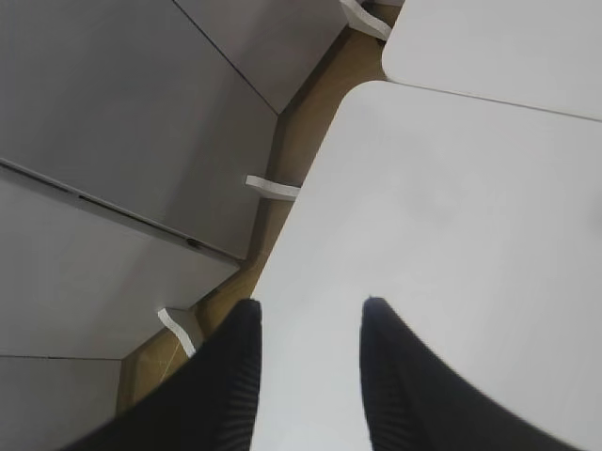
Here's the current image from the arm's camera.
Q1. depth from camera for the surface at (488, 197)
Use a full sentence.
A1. The distance between the lens and the surface at (488, 197) is 33.9 centimetres.

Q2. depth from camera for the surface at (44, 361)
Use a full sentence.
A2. The distance between the lens and the surface at (44, 361) is 102.5 centimetres.

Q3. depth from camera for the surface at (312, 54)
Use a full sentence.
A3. The distance between the lens and the surface at (312, 54) is 124.1 centimetres.

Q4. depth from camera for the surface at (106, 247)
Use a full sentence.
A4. The distance between the lens and the surface at (106, 247) is 84.0 centimetres.

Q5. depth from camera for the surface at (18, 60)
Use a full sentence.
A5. The distance between the lens and the surface at (18, 60) is 64.8 centimetres.

